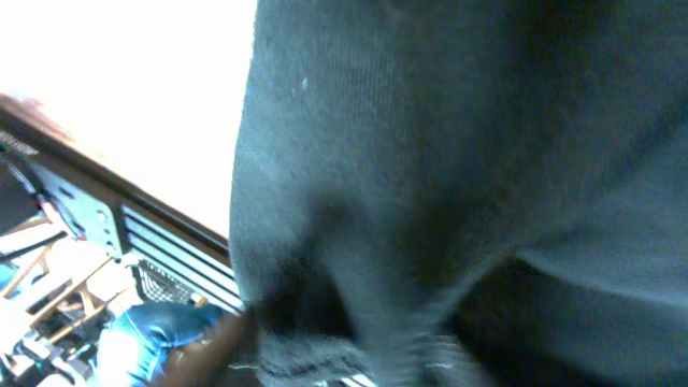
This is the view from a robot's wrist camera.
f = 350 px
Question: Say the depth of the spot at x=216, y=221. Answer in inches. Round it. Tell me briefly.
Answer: Approximately 10 inches.

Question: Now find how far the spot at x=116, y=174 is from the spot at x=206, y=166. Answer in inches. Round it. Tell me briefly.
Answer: Straight line: 4 inches.

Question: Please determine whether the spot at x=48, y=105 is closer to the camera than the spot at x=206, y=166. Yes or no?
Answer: No

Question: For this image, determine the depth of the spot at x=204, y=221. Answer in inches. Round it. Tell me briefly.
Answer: 10 inches, roughly.

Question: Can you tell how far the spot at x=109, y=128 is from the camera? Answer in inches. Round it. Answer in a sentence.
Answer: I'd say 10 inches.

